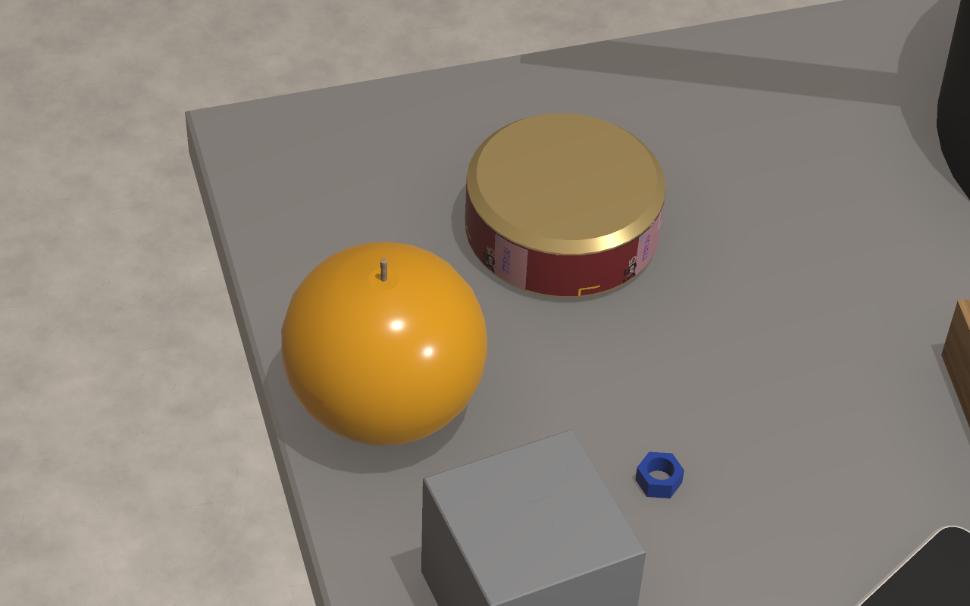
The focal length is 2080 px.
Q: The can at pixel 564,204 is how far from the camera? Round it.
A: 34 in
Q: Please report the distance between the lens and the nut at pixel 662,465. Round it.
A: 32 in
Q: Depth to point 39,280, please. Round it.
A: 84 in
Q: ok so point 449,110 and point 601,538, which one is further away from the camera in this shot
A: point 449,110
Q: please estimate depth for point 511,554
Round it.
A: 29 in
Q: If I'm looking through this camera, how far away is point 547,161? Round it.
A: 35 in
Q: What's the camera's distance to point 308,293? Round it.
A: 31 in
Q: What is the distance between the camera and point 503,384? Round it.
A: 34 in
